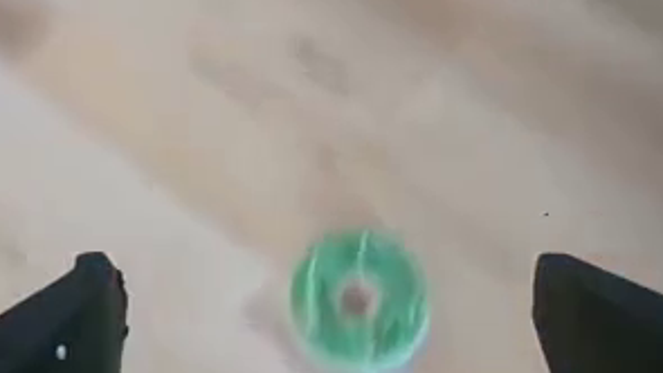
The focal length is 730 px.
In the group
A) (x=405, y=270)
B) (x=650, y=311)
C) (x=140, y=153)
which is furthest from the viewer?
(x=140, y=153)

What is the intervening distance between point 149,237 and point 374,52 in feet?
0.396

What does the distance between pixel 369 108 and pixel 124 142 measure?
99mm

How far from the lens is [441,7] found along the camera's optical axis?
12.57 inches

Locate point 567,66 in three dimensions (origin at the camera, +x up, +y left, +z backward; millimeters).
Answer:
(50, -96, -309)

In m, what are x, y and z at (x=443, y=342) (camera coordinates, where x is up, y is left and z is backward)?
(-0.053, -0.038, -0.258)

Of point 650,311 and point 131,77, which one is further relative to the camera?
point 131,77

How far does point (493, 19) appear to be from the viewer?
31.8cm

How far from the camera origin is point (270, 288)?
0.263 m

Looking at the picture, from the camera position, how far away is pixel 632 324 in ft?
0.284

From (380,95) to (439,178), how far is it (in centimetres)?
4.3

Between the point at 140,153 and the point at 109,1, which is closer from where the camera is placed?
the point at 140,153

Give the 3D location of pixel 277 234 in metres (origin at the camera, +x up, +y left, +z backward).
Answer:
(-0.018, 0.021, -0.272)

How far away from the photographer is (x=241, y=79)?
0.986 ft

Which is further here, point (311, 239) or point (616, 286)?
point (311, 239)

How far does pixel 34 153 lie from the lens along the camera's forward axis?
0.928ft

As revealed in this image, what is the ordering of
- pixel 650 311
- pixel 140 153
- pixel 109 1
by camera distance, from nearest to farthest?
pixel 650 311
pixel 140 153
pixel 109 1

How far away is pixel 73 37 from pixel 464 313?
0.650ft

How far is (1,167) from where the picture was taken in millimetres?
280

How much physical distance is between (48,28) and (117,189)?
8.8 centimetres

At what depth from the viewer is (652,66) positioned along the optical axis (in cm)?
31.0

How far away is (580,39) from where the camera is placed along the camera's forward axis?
0.314 meters

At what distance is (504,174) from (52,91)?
18.6 cm
